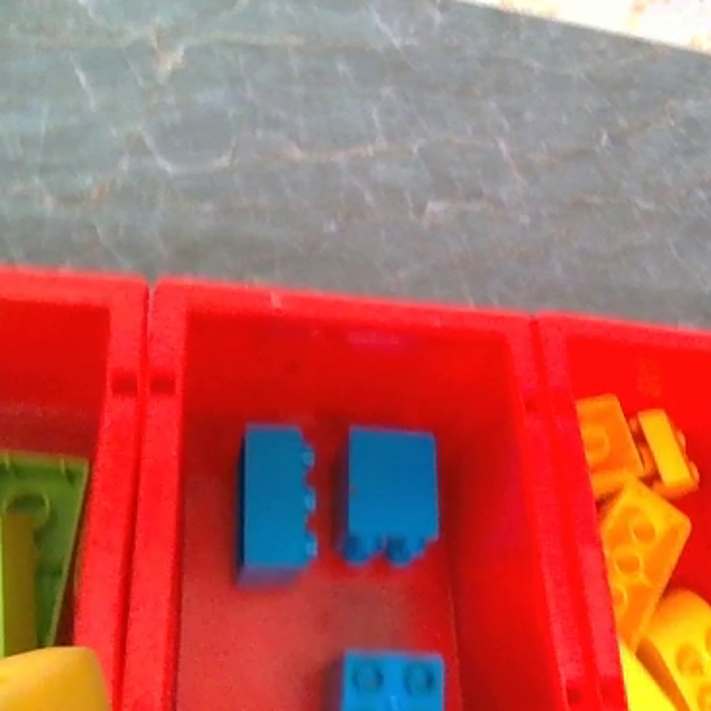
Vertical direction in the photo, the blue lego located at (388, 692) to the lime green lego located at (35, 487): up.
Horizontally in the image, the blue lego located at (388, 692) is, relative to the lime green lego located at (35, 487), to the right.
Carrying the blue lego located at (388, 692) to the yellow brick located at (690, 653) means a horizontal move to the right in the frame.
Horizontally in the image, the yellow brick located at (690, 653) is, relative to the blue brick located at (276, 458), to the right.
Along the image's vertical axis, the blue brick located at (276, 458) is displaced from the yellow brick located at (690, 653) in this direction: up.
